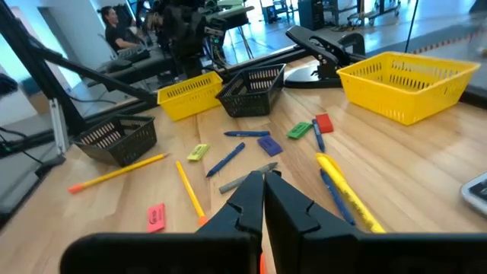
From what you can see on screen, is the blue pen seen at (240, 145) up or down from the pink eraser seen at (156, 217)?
up
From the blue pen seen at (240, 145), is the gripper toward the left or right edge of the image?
right
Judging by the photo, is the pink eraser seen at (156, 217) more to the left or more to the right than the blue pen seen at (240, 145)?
left
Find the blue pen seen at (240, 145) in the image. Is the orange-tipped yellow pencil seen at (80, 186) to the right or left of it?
left
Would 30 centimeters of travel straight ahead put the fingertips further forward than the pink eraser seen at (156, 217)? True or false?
true
